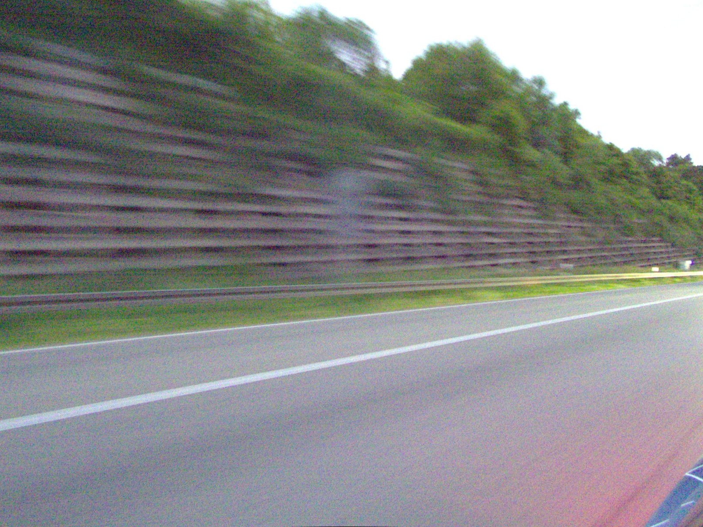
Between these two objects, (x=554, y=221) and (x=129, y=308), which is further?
(x=554, y=221)

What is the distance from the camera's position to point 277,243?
1571cm

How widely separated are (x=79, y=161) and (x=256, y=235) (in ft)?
18.4

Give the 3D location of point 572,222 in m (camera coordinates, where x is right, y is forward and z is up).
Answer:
(16.72, 33.09, 3.01)

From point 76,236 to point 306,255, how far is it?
7417 millimetres

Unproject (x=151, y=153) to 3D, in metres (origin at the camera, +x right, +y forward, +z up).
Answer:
(-6.29, 13.66, 3.32)

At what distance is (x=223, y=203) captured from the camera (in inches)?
573

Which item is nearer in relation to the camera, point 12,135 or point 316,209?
point 12,135

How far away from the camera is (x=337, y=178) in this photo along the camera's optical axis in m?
15.2

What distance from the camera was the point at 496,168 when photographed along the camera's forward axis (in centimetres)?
2687

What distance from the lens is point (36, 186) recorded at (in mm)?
11483

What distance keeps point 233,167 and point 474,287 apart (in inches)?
403

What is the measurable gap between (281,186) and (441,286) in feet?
22.2

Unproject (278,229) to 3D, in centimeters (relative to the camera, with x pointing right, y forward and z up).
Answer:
(-270, 1616, 122)

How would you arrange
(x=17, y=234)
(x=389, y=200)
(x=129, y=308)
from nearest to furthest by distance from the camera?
(x=129, y=308), (x=17, y=234), (x=389, y=200)

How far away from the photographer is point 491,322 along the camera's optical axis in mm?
10435

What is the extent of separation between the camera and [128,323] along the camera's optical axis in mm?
8740

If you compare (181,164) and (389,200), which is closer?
(181,164)

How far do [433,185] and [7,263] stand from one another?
18.0 meters

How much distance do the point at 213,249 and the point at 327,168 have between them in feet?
19.1

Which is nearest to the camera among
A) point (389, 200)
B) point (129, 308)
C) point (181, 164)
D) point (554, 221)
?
point (129, 308)

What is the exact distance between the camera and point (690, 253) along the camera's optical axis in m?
53.1

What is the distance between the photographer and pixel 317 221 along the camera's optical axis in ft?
55.8
